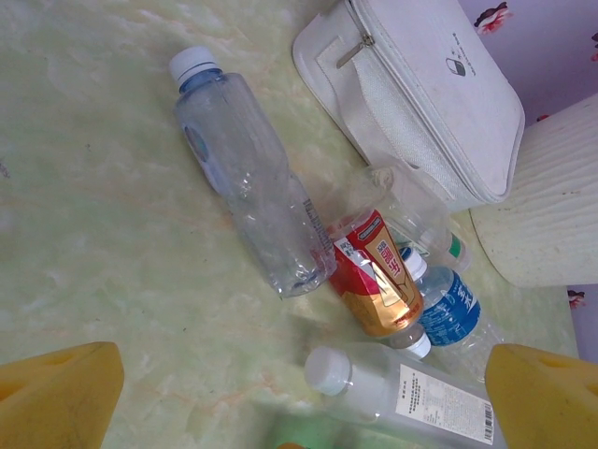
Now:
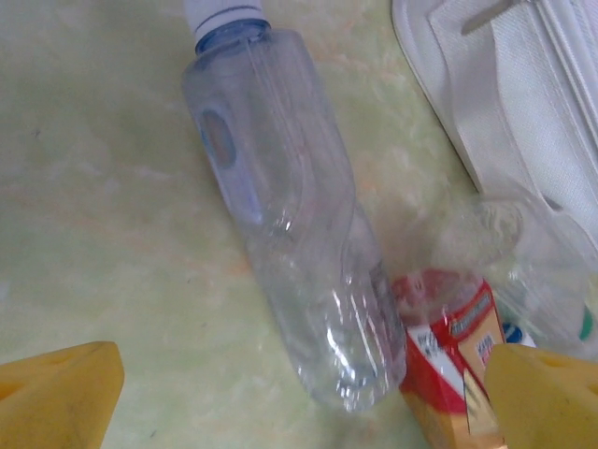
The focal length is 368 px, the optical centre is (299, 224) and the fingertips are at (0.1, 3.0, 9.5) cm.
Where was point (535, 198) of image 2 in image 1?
[401, 162]
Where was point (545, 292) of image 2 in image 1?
[418, 219]
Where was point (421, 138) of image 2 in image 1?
[327, 138]
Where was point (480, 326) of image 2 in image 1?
[377, 235]
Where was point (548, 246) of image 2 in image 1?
[412, 189]
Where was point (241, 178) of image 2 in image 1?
[214, 167]
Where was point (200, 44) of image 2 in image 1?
[182, 87]
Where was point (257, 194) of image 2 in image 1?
[225, 176]
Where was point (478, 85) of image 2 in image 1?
[354, 98]
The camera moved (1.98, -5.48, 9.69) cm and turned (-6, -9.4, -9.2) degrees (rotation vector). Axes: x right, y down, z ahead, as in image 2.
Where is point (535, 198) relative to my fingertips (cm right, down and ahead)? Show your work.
Same point in image 1: (401, 162)
Lens distortion: small
Without the rotation = (401, 162) rotated by (6, 9.4, 9.2) degrees = (486, 140)
Shift in y = 140 - 198 = -58 px
Pixels from centre = 140 - 224 = -84 px
Depth = (focal length * move down - pixels from centre * move ahead) / shift = (368 * (-5.48) - (-84) * 9.69) / (-58) = (-2016.64 - (-813.96)) / (-58) = -1202.68 / (-58) = 20.7 cm
Right of the camera ~ 13.5 cm
Down from the camera ~ -1.5 cm
From the fingertips = (right, down, depth) - fingertips = (13.5, -1.5, 20.7) - (0.1, 3.0, 9.5) = (13.4, -4.5, 11.2) cm
Would closing now pinch that exact spot? no
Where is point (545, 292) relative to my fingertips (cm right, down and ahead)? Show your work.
Same point in image 1: (418, 219)
Lens distortion: small
Without the rotation = (418, 219) rotated by (6, 9.4, 9.2) degrees = (492, 204)
Shift in y = 204 - 292 = -88 px
Pixels from centre = 204 - 224 = -20 px
Depth = (focal length * move down - pixels from centre * move ahead) / shift = (368 * (-5.48) - (-20) * 9.69) / (-88) = (-2016.64 - (-193.8)) / (-88) = -1822.84 / (-88) = 20.7 cm
Right of the camera ~ 14.0 cm
Down from the camera ~ 3.9 cm
From the fingertips = (right, down, depth) - fingertips = (14.0, 3.9, 20.7) - (0.1, 3.0, 9.5) = (13.9, 0.9, 11.2) cm
Would closing now pinch that exact spot? no
